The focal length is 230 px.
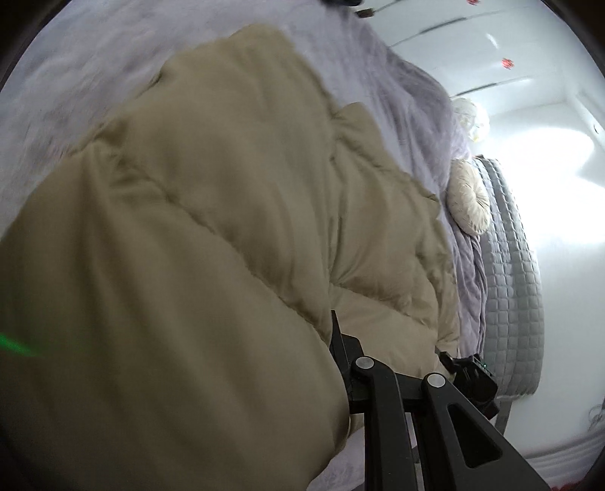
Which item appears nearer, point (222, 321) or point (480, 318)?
point (222, 321)

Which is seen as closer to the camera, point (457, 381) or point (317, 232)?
point (317, 232)

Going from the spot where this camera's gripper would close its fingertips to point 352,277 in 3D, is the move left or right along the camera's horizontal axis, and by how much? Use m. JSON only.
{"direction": "right", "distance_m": 0.032}

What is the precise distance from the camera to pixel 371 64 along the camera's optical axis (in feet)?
1.837

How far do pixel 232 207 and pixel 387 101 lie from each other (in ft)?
2.252

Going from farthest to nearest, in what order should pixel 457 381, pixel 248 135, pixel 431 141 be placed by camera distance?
pixel 431 141, pixel 457 381, pixel 248 135

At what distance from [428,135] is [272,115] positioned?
34.08 inches

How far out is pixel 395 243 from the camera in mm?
175

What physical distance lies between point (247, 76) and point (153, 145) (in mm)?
66

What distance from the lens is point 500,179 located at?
1.281 metres

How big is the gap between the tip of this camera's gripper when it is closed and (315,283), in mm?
40

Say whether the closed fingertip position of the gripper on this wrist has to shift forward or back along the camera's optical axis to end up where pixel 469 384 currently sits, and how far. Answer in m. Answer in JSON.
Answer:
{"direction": "forward", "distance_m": 0.177}

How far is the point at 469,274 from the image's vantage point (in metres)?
0.883

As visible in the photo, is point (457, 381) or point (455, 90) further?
point (455, 90)

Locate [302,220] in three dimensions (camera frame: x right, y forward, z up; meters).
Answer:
(-0.001, 0.102, 0.016)

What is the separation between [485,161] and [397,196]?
6.736ft

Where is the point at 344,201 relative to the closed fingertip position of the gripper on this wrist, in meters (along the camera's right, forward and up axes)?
(0.026, 0.019, 0.071)

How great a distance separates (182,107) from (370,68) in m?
0.774

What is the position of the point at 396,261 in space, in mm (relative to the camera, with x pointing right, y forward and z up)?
(71, 174, -3)

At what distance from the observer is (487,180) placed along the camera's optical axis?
1348 millimetres

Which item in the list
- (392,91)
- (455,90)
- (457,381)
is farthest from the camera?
(455,90)

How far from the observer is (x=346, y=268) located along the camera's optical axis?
0.149 m

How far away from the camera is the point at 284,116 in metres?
0.108

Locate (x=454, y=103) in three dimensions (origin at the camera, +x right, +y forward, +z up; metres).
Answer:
(1.497, 1.603, 1.542)

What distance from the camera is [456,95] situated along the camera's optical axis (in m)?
1.623

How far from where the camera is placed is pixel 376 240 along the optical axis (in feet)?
0.535

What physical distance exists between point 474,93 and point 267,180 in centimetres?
282.7
